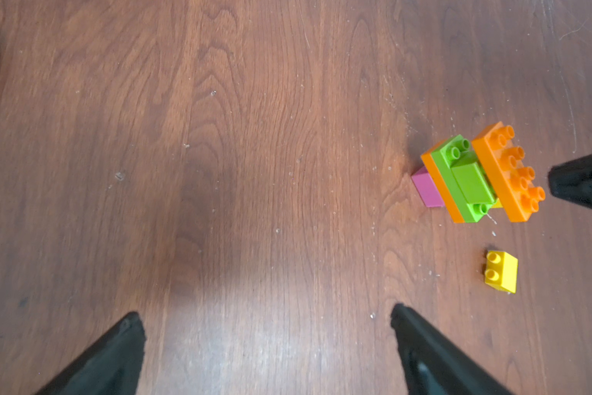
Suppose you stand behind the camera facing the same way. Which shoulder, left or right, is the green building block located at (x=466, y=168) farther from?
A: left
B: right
A
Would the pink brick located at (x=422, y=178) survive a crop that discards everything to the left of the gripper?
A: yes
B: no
A
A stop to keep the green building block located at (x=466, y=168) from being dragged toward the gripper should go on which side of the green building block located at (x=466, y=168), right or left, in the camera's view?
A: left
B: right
A
